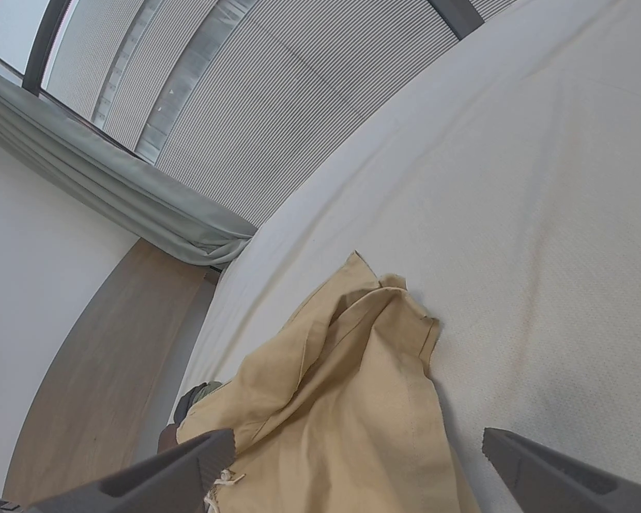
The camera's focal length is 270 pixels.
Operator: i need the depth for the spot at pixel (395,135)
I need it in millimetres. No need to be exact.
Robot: About 576 mm.
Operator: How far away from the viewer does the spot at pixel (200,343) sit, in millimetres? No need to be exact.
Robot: About 942 mm.
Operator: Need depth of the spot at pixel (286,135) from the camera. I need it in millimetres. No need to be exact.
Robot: About 1165 mm.
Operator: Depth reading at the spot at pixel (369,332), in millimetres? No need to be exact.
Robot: About 214 mm.
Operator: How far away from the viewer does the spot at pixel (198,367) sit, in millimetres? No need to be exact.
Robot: About 781 mm.
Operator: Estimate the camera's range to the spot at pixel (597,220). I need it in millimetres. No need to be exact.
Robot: About 136 mm.
